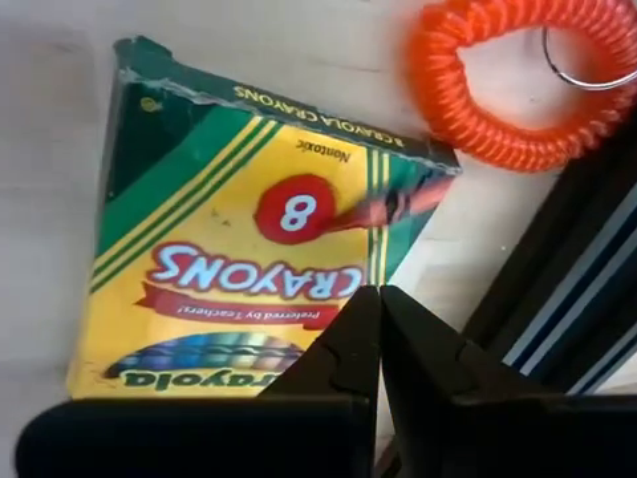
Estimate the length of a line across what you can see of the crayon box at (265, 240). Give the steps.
Actual size ≈ 6.6 cm
Edges: (102, 217), (400, 260)
Apparent size = √((400 − 102)² + (260 − 217)²) = 301 px
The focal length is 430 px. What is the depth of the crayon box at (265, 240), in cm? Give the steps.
Depth = focal length × actual size ÷ apparent size = 430 × 6.6 ÷ 301 = 9.4 cm
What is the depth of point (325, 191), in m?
0.09
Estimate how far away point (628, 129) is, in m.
0.11
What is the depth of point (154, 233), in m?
0.09
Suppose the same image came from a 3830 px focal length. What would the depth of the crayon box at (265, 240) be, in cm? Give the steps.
Depth = focal length × actual size ÷ apparent size = 3830 × 6.6 ÷ 301 = 84.0 cm
